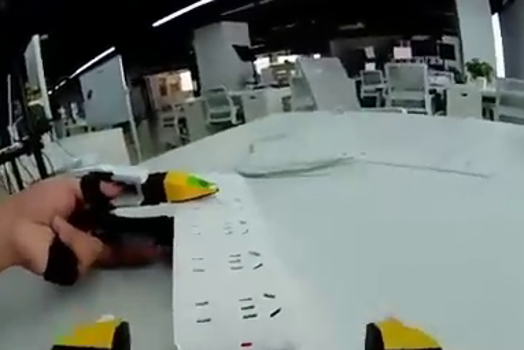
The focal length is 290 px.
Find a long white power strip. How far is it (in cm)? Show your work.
Location: (231, 290)
Endpoints: (172, 284), (286, 281)
Span in the image = sqrt((286 - 172)^2 + (284 - 281)^2) = 114 px
Physical span ≈ 6.0 cm
Distance from the camera = focal length * physical span / span in the image = 290 * 6.0 / 114 = 15.3 cm
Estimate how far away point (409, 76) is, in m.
2.42
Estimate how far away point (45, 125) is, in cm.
260.8
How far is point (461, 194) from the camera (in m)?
0.31
